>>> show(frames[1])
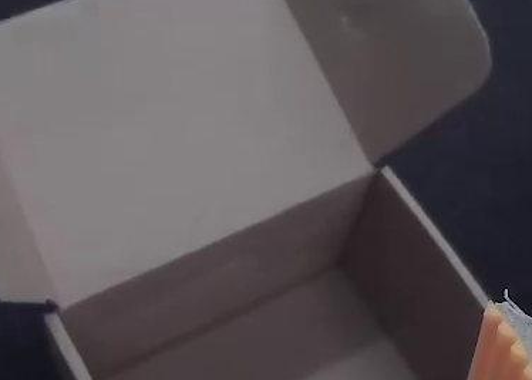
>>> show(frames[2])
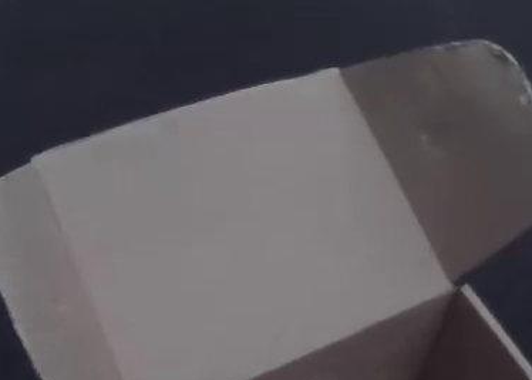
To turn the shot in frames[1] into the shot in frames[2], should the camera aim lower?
no

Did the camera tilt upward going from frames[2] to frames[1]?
no

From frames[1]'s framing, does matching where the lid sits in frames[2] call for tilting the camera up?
yes

